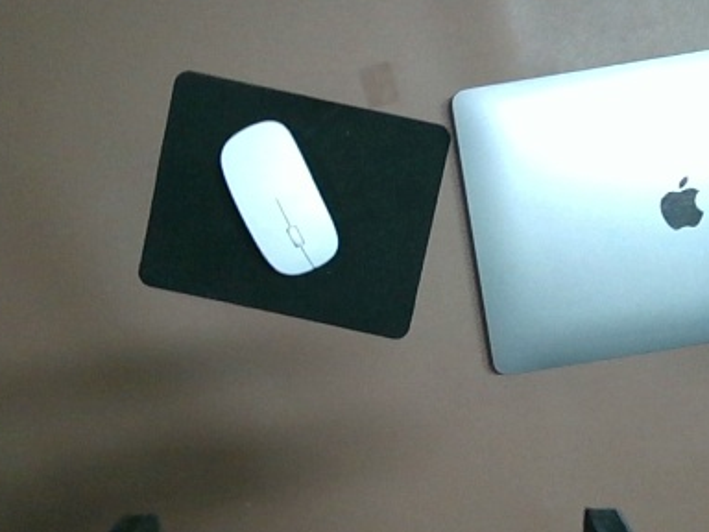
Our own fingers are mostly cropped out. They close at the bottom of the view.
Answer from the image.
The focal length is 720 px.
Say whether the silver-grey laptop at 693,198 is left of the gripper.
No.
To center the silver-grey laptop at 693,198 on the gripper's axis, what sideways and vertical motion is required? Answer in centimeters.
20.7 right / 7.4 up
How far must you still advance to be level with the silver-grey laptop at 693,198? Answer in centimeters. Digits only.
36.1
